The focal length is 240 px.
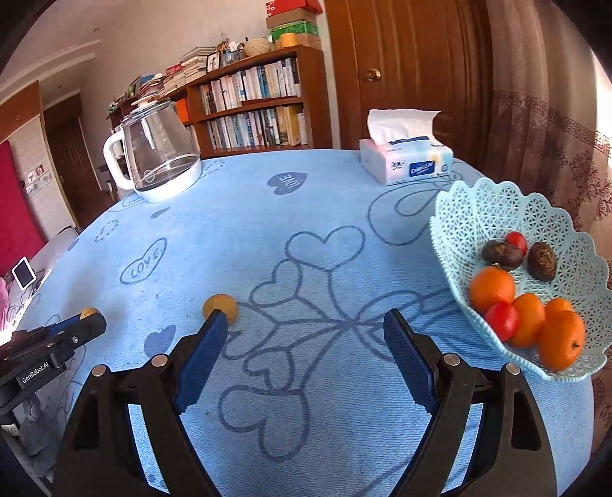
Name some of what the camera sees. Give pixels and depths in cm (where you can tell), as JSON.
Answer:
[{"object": "pale blue lattice basket", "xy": [493, 214], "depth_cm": 18.9}, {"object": "loose fruit", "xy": [221, 306]}, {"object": "tissue pack", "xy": [407, 161], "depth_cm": 28.4}]

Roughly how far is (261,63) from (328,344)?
1.268 m

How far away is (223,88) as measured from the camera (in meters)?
1.078

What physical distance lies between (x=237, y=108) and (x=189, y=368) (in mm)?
1354

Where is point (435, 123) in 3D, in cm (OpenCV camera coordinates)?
(63.3, -61.1, 88.3)

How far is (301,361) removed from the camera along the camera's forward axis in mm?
143

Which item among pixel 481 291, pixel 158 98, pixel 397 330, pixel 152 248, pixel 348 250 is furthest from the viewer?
pixel 158 98

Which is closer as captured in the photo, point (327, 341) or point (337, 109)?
point (327, 341)

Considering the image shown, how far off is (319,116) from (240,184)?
89.1 cm

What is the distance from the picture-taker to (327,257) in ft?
0.694

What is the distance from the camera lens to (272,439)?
10.4 cm

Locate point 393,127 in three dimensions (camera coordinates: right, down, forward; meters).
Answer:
(0.132, -0.181, 0.296)

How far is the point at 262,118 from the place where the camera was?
1.122m

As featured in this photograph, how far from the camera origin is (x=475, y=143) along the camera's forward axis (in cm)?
82.3

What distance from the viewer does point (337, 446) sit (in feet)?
0.318

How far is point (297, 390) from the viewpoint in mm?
128

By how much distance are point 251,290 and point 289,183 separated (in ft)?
0.658
